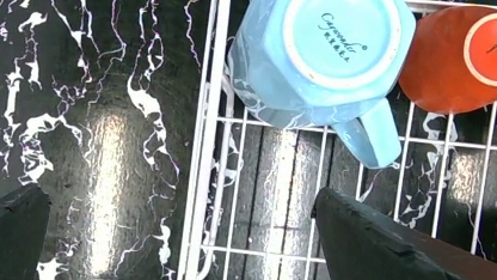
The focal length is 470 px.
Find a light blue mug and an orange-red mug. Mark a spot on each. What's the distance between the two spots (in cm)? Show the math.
Light blue mug: pixel (321, 44), depth ≈ 18.9 cm
Orange-red mug: pixel (472, 53), depth ≈ 23.9 cm
Difference in the image plane ≈ 9.3 cm
Depth difference = 23.9 - 18.9 = 5.0 cm
Straight-line distance = sqrt(difference in the image plane^2 + depth difference^2) = sqrt(9.3^2 + 5.0^2) = 10.6 cm
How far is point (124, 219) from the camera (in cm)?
34.9
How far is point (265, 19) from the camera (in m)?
0.193
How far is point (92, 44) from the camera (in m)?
0.346
